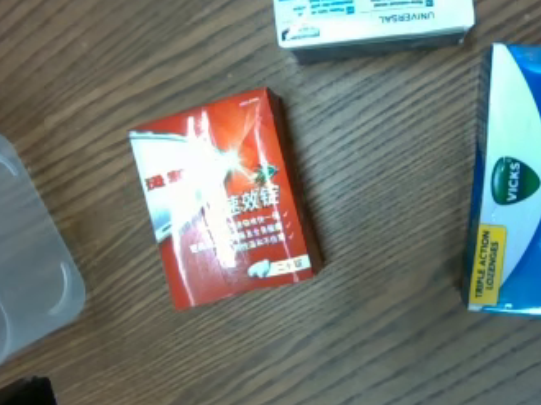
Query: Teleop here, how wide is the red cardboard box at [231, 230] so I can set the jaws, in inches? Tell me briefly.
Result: Roughly 2.7 in.
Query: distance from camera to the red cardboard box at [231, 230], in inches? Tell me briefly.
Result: 9.4 in from the camera.
